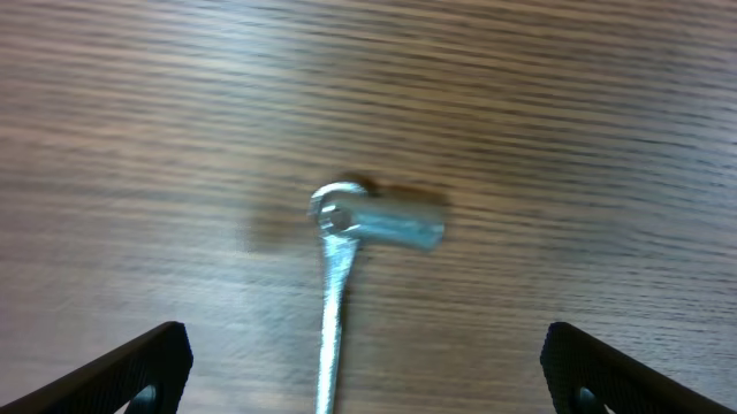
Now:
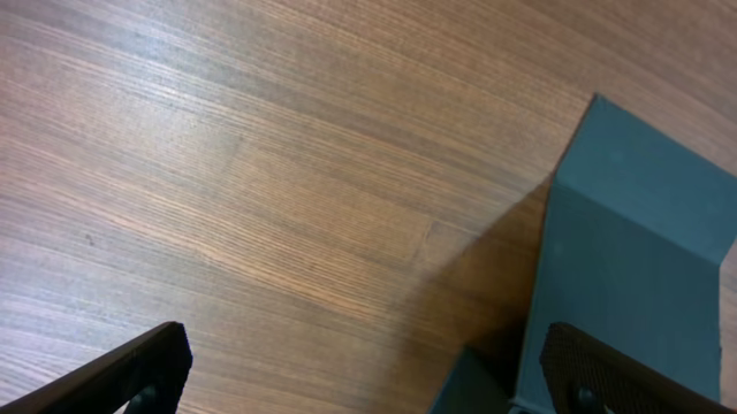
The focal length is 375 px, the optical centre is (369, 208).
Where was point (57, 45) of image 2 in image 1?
out of view
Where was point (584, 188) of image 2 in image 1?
out of view
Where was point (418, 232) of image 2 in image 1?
out of view
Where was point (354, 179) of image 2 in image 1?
out of view
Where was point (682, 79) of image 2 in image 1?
out of view
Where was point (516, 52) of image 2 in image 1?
out of view
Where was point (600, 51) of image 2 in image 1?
out of view
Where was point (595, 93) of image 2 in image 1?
out of view
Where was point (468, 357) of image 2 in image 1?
out of view
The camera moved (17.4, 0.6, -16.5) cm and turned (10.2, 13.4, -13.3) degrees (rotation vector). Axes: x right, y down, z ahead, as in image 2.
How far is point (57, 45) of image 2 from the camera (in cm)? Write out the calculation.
Match in image 1: out of view, so can't triangulate
Depth ≈ 25.3 cm
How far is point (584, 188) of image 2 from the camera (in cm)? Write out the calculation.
Match in image 1: out of view, so can't triangulate
Depth ≈ 32.1 cm
